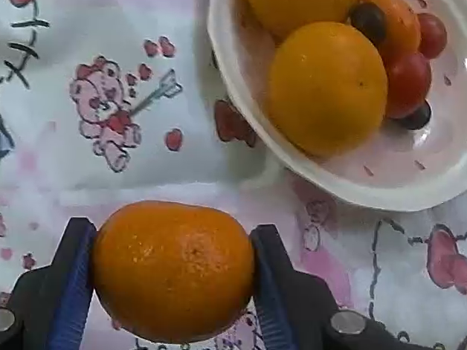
**Question:** Which one would be too big for the other's tight-fitting case, the white plate at (397, 170) or the tangerine at (174, 267)?
**Answer:** the white plate

**Question:** If someone subtracted the length of the white plate at (397, 170) from the length of the tangerine at (174, 267) and got a negative number, did they make an error?
**Answer:** no

**Question:** To keep a napkin apart from the white plate at (397, 170), which side of the photo, left or right, should it be placed on?
**Answer:** left

